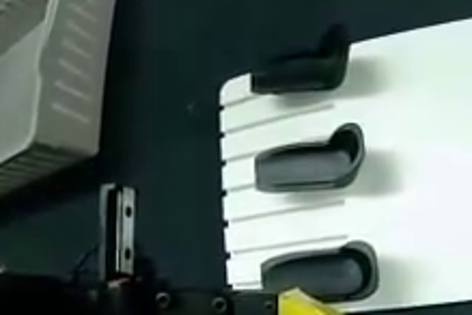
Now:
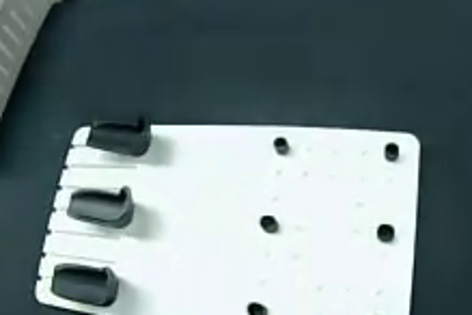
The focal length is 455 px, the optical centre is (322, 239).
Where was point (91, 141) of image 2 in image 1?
[257, 87]
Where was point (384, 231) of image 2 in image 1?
out of view
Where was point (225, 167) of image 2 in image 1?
[464, 73]
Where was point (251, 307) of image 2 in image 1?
out of view
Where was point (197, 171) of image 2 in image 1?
[429, 87]
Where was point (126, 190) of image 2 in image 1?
[348, 131]
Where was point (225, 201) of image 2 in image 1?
out of view
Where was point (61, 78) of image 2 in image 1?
[170, 40]
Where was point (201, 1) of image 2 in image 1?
out of view
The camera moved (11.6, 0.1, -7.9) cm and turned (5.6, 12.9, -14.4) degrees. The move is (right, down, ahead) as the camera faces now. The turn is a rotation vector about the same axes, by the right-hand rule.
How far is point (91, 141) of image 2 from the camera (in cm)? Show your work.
In image 1: (257, 87)
Lens distortion: too large to triangulate
Depth by eye ≈ 32.9 cm
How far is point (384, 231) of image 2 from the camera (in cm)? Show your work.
In image 1: out of view, so can't triangulate
Depth by eye ≈ 30.6 cm
